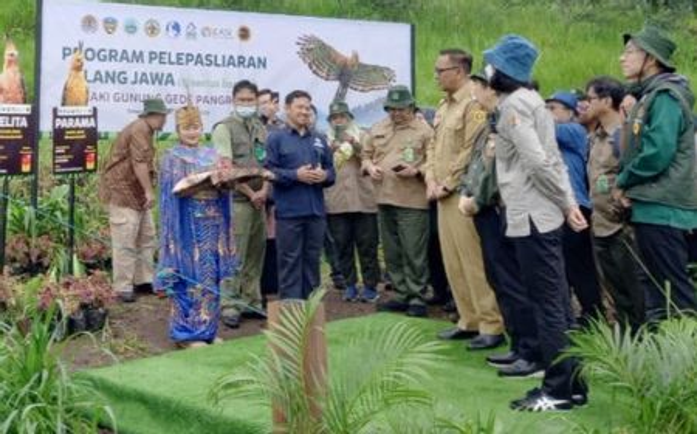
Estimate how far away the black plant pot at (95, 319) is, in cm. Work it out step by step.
Edge pixels: (96, 307), (96, 331)
Physical size ≈ 14.7 cm
Size in the image = 331 - 307 = 24 px
Focal length ≈ 1200 px
Depth = focal length · physical size / size in the image = 1200 · 14.7 / 24 = 735.0 cm
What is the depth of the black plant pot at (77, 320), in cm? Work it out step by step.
Edge pixels: (77, 310), (77, 333)
Physical size ≈ 13.8 cm
Size in the image = 333 - 310 = 23 px
Depth = focal length · physical size / size in the image = 1200 · 13.8 / 23 = 720.0 cm
